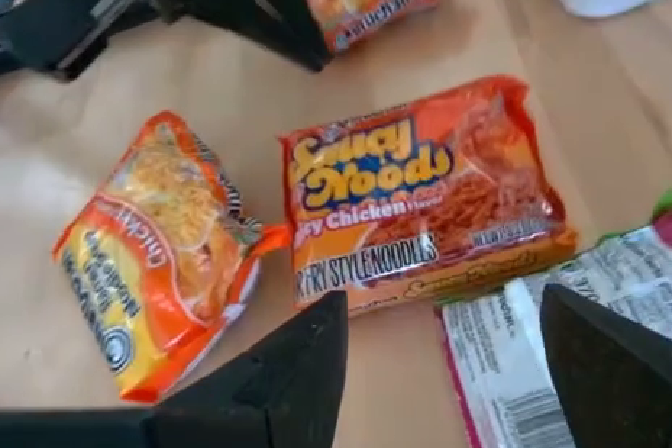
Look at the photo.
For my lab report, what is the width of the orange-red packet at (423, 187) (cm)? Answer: around 12.2 cm
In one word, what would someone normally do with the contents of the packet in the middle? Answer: Eat
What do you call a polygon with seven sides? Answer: A heptagon
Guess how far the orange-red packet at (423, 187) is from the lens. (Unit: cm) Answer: around 21.7 cm
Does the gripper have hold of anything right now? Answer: No, its fingers look open with nothing held between them.
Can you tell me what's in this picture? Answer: Several shiny food packets, mostly orange, lie on a light wooden-looking surface with the dark fingers of a gripper in the foreground.
